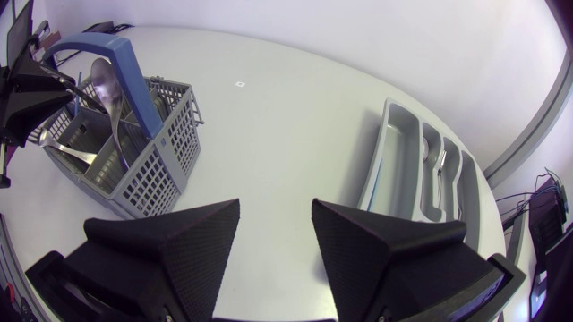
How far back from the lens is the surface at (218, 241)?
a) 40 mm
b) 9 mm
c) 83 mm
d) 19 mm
c)
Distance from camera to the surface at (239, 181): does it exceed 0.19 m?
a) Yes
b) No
a)
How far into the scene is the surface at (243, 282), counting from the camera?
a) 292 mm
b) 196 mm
b)
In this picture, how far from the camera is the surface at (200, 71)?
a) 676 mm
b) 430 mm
b)
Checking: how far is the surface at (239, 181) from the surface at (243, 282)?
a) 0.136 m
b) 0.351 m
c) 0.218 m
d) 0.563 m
a)
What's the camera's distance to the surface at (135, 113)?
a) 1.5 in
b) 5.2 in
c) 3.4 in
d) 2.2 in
b)
